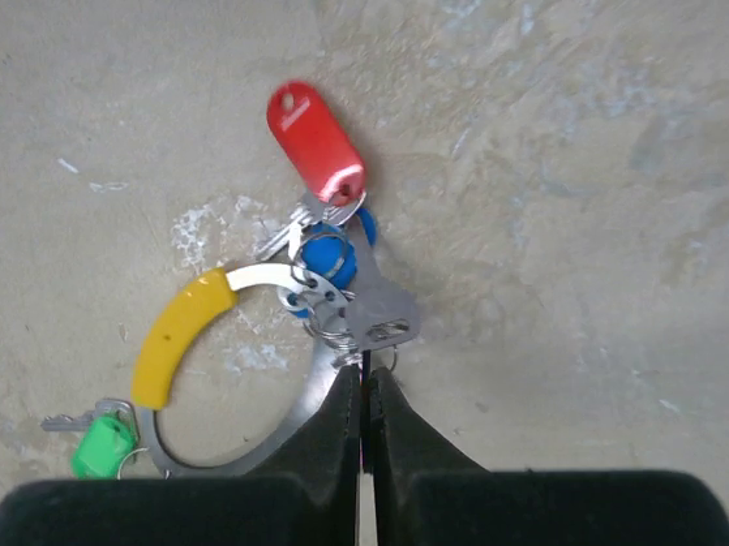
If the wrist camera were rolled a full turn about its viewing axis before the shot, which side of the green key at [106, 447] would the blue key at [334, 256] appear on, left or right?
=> Right
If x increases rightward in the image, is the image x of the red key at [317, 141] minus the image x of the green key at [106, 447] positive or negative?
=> Positive
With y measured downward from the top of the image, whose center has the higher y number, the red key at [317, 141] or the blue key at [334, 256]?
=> The blue key
